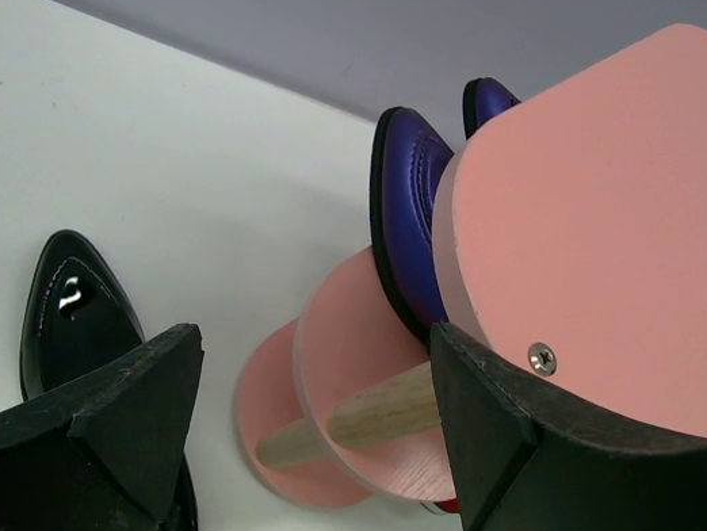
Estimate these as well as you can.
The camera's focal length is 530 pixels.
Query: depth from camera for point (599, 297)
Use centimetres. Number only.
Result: 22.4
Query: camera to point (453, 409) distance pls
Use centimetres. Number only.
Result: 12.7
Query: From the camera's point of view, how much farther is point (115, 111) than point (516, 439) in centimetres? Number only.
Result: 46.9
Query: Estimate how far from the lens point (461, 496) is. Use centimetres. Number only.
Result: 11.9
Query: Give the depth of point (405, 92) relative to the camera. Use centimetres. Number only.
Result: 67.9
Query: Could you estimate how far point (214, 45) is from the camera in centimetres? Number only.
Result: 62.2
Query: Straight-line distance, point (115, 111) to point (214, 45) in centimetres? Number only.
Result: 14.8
